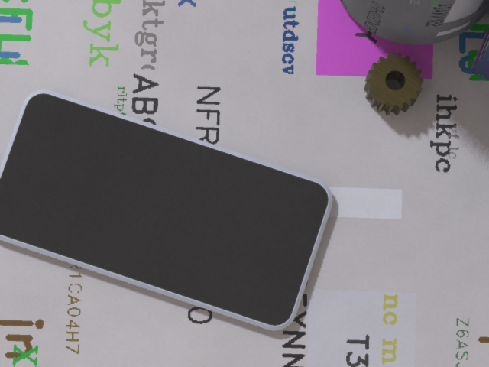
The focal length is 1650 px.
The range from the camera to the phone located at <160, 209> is 72.0 centimeters.
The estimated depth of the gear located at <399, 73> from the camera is 72.0 centimeters.
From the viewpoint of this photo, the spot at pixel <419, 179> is 73.0 centimeters away.
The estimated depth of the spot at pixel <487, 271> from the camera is 72.5 centimeters.
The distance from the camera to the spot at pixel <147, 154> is 72.3 centimeters.
